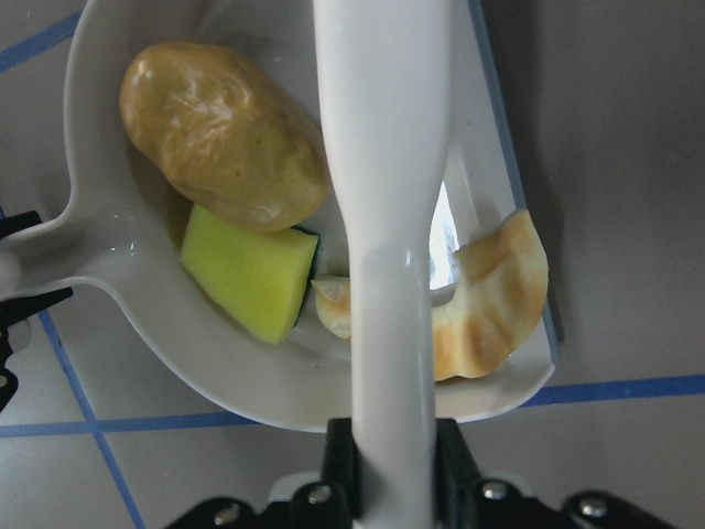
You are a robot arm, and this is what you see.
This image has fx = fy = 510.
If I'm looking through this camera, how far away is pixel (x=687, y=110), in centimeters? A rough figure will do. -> 19 centimeters
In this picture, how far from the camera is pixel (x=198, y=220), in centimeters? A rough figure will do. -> 22 centimeters
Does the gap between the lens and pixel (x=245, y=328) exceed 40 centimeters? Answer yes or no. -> no
